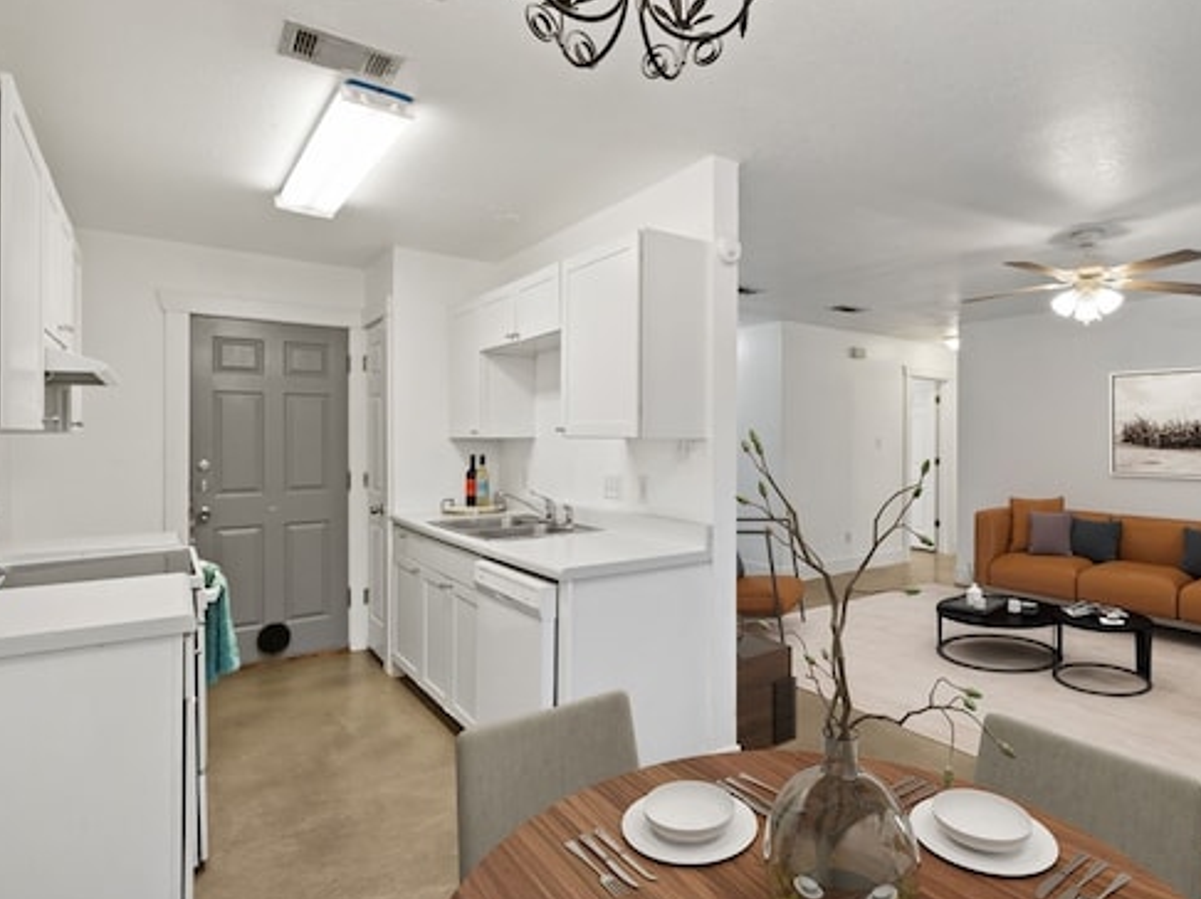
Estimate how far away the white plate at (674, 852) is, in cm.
112.7
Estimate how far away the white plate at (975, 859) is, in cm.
108.9
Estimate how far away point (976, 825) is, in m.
1.151
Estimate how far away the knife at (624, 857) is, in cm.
111.5
